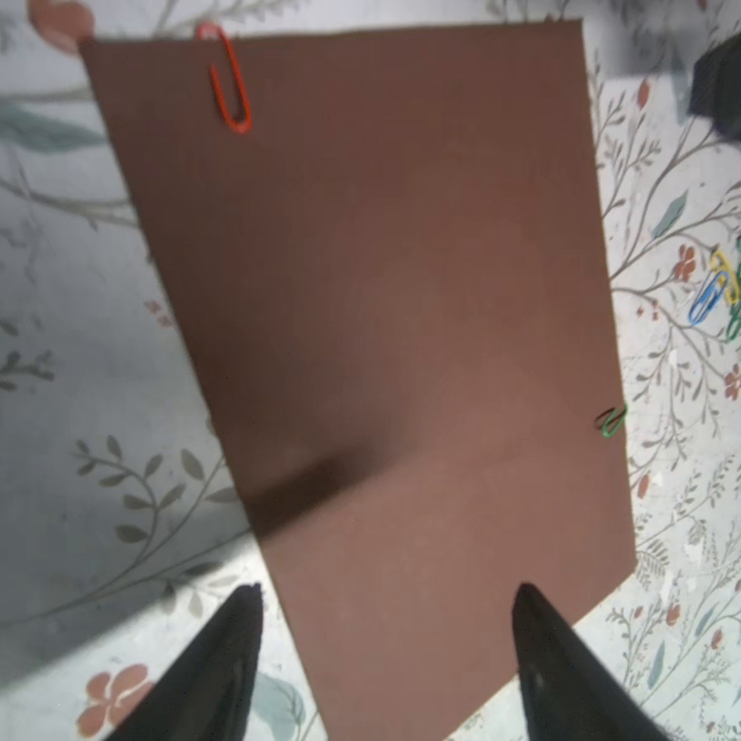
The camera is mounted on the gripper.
<question>How far is the green clip seen at (610, 420) from where the picture was taken? [cm] Round it. Digits only.</question>
<answer>17</answer>
<question>Q: in the gripper's own frame, how should the end effector translate to align with the orange clip seen at (230, 86)? [cm] Round it. Digits only. Use signs: + is right and down.</question>
<answer>(-4, -10)</answer>
<question>How far should you strafe to line up with the green clip seen at (610, 420)? [cm] Round it. Digits only. Positive means right.</question>
<answer>+9</answer>
